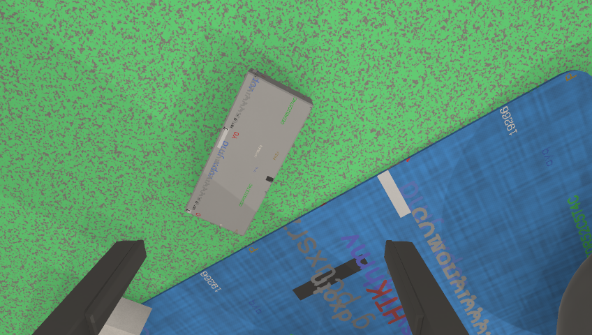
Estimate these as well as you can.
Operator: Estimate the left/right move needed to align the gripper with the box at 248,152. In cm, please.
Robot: 1.6 centimeters left
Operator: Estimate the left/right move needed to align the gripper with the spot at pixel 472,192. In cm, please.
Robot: 13.0 centimeters right
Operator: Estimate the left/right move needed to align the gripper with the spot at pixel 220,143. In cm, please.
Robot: 3.2 centimeters left
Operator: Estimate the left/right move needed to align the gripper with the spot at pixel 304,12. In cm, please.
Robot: 1.5 centimeters right
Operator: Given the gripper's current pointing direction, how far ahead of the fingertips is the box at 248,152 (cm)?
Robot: Approximately 9.0 centimeters
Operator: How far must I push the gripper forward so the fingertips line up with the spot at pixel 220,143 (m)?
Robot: Approximately 0.089 meters
